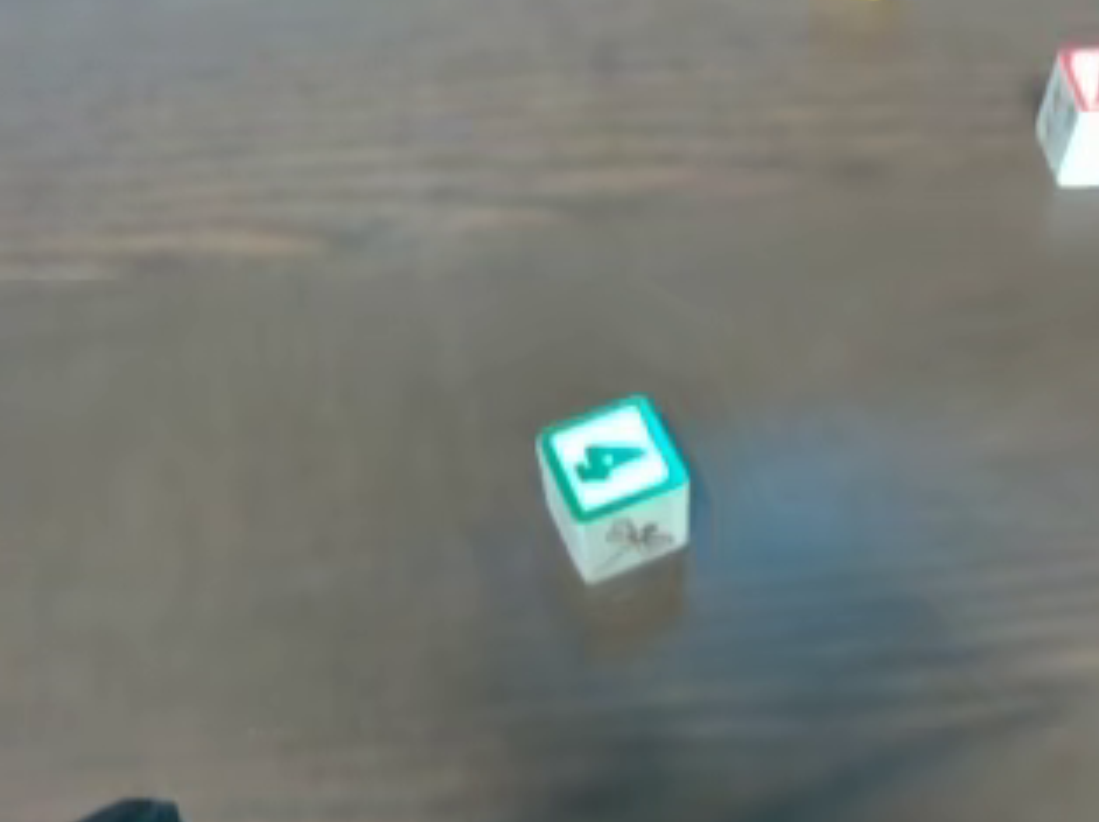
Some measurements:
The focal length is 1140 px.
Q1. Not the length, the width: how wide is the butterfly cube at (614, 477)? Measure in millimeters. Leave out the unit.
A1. 33

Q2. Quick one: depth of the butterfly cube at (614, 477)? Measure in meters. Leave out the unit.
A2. 0.272

